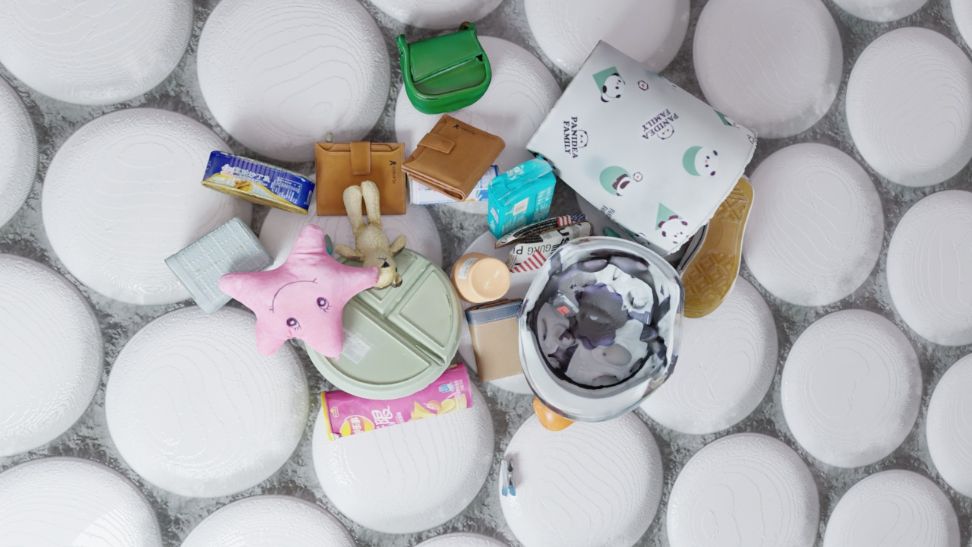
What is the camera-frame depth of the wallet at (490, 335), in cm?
105.2
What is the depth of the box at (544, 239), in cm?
102.6
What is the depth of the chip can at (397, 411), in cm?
100.9
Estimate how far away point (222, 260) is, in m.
0.912
